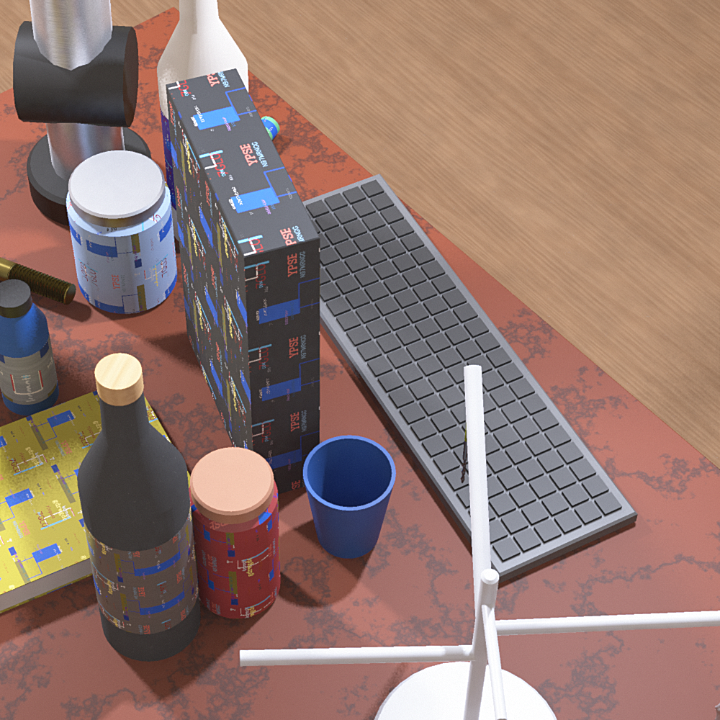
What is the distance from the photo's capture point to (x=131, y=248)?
1.526m

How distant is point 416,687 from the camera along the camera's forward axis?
1347 mm

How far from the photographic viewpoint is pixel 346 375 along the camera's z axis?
1.554m

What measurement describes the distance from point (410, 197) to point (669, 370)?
1.608ft

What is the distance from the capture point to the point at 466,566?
1.433 m

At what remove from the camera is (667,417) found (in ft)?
8.186

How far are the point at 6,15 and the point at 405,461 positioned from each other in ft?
5.785

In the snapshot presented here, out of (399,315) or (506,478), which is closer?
(506,478)

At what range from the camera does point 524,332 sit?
5.214ft

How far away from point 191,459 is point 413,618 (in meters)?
0.234

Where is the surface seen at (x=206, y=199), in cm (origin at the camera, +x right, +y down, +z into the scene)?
(-11.2, -11.7, 132.3)

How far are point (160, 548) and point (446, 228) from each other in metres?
1.514

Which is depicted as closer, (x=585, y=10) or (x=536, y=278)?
(x=536, y=278)

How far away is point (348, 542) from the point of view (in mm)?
1411

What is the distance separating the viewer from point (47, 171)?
1656 millimetres

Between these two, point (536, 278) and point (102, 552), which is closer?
point (102, 552)

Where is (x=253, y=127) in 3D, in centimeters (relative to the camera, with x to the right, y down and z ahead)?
(-7.8, -17.0, 132.8)
